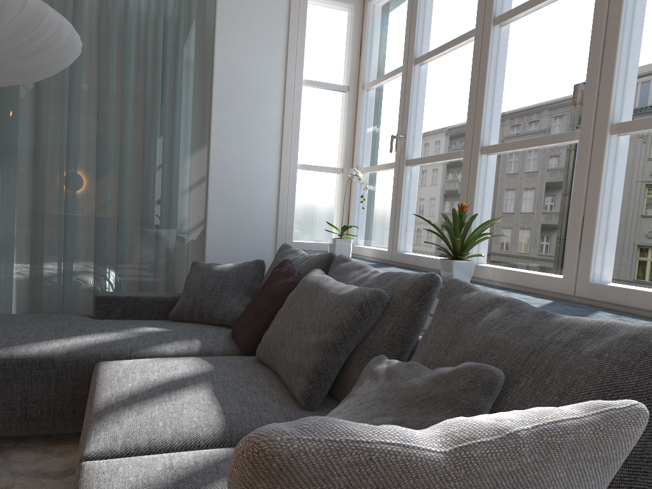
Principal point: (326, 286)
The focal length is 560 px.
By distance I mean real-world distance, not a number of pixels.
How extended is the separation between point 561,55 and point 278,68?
23.9 metres

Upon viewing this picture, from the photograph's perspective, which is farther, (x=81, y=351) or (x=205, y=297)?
(x=205, y=297)

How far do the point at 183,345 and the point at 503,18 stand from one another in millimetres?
1935

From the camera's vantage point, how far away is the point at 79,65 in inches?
124

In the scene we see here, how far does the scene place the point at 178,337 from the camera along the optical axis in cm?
262

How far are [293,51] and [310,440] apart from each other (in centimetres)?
344

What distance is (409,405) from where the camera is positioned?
47.5 inches

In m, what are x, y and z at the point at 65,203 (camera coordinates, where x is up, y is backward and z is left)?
(0.48, -3.21, 1.48)

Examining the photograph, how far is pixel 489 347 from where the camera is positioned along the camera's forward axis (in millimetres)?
1243

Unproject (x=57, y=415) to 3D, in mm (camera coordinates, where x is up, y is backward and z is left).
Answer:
(-516, -2257, 1076)

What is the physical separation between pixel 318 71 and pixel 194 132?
28465 millimetres

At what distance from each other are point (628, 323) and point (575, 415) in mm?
540

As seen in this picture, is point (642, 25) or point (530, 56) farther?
point (642, 25)

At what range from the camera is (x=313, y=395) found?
5.70 ft

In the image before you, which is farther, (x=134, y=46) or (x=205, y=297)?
(x=134, y=46)

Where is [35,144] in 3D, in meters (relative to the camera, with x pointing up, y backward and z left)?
(0.79, -3.12, 1.61)

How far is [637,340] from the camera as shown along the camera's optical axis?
0.98 meters

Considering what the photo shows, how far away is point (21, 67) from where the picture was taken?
199 cm

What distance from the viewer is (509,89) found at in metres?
24.9

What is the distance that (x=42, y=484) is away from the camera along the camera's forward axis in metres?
2.03

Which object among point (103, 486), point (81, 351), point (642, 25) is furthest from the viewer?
point (642, 25)

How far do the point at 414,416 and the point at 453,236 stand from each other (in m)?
1.16

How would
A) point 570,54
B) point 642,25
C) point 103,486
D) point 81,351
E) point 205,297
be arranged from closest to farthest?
point 103,486 < point 81,351 < point 205,297 < point 570,54 < point 642,25
